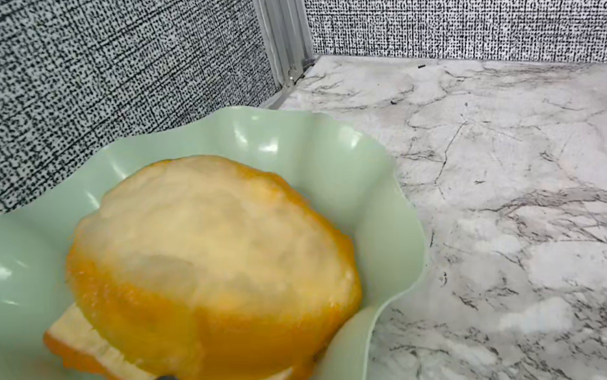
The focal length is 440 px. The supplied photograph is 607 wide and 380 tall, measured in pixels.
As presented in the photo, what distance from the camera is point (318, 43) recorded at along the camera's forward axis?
0.533 m

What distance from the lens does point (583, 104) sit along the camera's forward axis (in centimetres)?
32.6

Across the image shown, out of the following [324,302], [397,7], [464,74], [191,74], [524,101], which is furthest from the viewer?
[397,7]

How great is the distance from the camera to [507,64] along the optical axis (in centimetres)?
39.2

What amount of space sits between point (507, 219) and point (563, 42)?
10.09 inches

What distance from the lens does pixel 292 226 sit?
19.7 centimetres

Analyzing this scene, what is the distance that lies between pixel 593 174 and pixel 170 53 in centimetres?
35.5

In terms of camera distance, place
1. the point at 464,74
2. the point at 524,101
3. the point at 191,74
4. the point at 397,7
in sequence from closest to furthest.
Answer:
the point at 524,101 < the point at 464,74 < the point at 191,74 < the point at 397,7

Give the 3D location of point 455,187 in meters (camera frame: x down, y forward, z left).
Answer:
(-0.001, 0.293, -0.107)

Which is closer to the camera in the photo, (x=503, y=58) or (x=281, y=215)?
(x=281, y=215)

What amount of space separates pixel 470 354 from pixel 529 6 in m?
0.352

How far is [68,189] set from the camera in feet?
0.950

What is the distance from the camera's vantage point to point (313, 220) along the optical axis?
0.202 m

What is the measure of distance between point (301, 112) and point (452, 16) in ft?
0.866

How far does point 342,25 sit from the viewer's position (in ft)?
1.667

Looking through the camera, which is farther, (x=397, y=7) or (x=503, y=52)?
(x=397, y=7)

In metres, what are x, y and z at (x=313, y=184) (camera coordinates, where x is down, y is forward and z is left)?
(-0.004, 0.280, -0.009)

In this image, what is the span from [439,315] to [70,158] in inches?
10.53

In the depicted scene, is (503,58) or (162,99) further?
(503,58)

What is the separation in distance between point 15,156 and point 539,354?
32.1 cm

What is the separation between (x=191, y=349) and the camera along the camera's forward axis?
19.0cm

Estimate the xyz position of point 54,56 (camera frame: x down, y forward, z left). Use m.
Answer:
(-0.084, 0.318, 0.159)

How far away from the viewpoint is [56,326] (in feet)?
0.809
